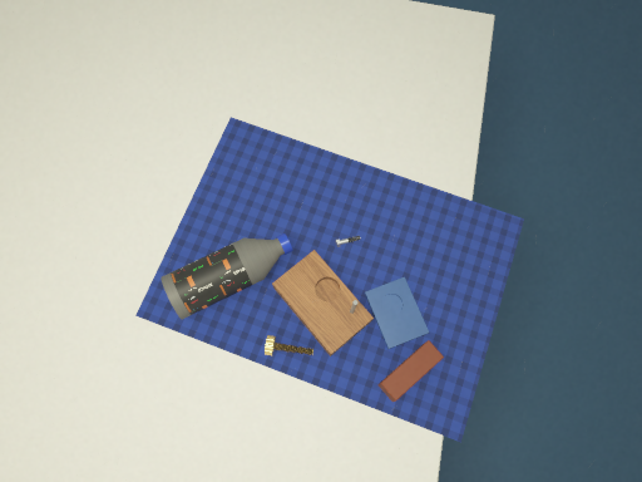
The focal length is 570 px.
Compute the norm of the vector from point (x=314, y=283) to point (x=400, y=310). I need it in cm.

13.9

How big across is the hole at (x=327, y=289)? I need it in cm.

3.7

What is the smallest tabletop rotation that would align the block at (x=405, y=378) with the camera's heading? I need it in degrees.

47

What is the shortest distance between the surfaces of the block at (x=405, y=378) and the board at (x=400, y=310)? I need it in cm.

1.1

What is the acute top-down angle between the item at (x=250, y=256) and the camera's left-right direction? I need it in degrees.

27

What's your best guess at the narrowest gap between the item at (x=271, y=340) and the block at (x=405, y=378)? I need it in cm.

10.3

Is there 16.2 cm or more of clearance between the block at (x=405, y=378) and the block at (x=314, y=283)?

no

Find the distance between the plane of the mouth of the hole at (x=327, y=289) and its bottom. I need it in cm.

1.4

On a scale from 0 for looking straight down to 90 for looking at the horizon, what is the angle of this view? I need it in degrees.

17

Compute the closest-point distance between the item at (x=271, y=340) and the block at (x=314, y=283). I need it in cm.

1.2

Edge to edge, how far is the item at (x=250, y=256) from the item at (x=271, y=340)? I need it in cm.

7.6

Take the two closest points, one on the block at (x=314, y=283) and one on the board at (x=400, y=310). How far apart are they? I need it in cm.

0.6

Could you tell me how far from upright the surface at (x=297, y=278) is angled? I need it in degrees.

90

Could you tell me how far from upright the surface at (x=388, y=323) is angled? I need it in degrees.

89

